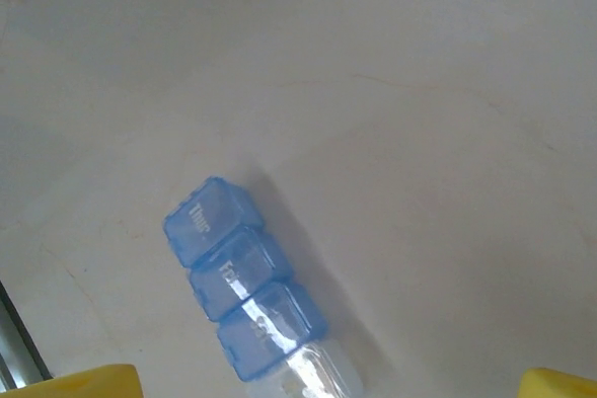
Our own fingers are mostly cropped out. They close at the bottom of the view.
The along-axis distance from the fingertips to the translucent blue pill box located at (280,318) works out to 61 mm.
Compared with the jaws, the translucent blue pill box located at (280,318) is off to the left.
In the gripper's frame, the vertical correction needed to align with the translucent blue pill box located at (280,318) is 27 mm down.
